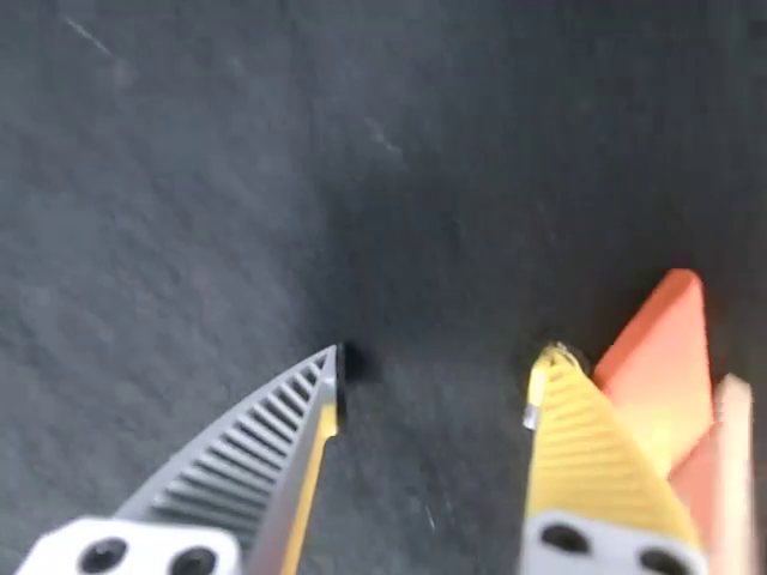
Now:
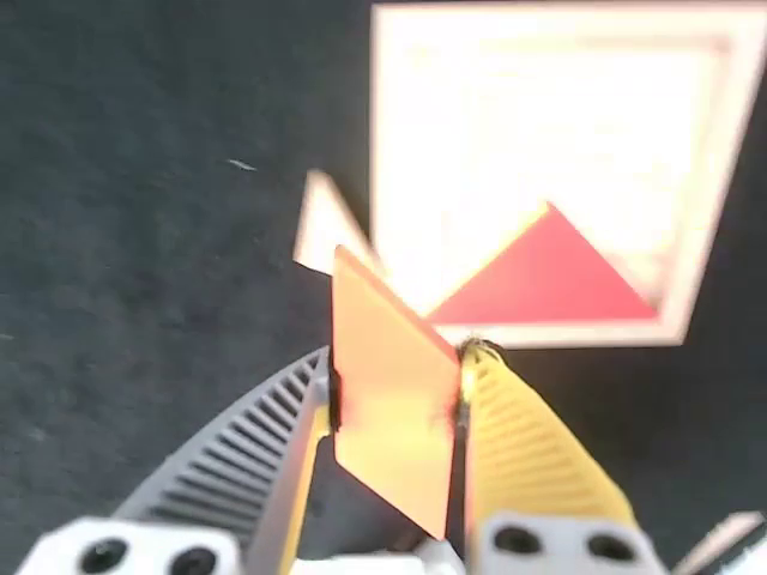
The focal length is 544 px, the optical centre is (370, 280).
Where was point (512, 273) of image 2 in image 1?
out of view
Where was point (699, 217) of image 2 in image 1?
out of view
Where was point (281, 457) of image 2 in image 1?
on the gripper
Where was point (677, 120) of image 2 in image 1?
out of view
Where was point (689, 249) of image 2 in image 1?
out of view
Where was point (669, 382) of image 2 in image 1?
out of view
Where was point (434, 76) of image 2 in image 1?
out of view
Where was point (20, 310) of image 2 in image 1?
out of view
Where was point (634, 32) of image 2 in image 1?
out of view
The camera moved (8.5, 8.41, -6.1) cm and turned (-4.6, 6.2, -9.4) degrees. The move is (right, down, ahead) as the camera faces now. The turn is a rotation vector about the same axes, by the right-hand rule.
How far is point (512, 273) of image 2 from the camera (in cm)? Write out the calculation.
Same point in image 1: out of view, so can't triangulate
Estimated depth: about 19.7 cm
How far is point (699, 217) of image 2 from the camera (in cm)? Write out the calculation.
Same point in image 1: out of view, so can't triangulate
Estimated depth: about 18.9 cm
